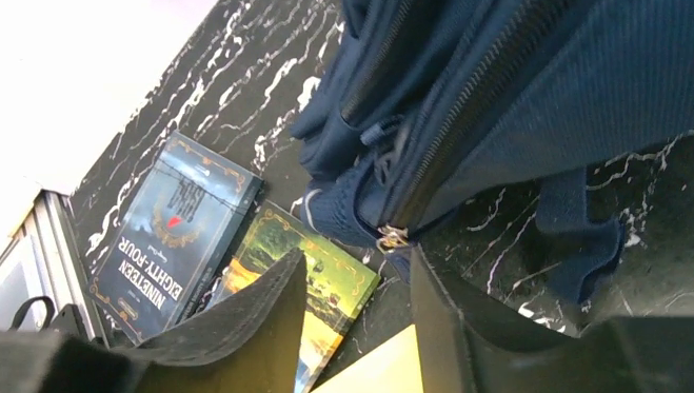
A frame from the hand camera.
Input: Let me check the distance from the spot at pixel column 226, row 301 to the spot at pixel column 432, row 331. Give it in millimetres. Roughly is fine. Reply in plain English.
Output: ~45 millimetres
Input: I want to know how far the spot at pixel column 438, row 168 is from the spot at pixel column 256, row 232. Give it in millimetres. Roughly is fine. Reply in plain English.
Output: Roughly 309 millimetres.
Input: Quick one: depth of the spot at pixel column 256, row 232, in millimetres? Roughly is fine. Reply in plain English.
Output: Estimated at 434 millimetres.
